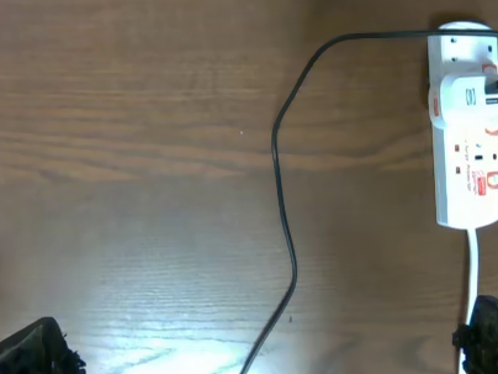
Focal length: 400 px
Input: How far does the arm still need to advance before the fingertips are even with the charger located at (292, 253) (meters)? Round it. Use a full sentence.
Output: The charger located at (292, 253) lies ahead of the gripper tips, along the gripper axis, by 0.28 meters.
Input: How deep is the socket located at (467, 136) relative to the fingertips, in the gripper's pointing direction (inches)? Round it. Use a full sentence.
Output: The approach-axis offset between the TCP and the socket located at (467, 136) is 12 inches.
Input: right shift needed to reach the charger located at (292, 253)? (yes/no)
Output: yes
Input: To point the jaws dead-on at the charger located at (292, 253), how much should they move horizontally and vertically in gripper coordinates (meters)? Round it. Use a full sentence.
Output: The alignment correction needed for the charger located at (292, 253) in gripper coordinates is 0.04 meters to the right and 0.16 meters down.
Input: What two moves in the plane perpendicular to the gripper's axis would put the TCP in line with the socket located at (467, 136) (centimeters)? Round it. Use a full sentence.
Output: In gripper coordinates, pointing the fingers straight at the socket located at (467, 136) calls for a shift of 21 centimeters to the right and 4 centimeters down.
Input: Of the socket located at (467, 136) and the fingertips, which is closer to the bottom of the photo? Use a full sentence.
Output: The fingertips are closer to the bottom edge than the socket located at (467, 136).
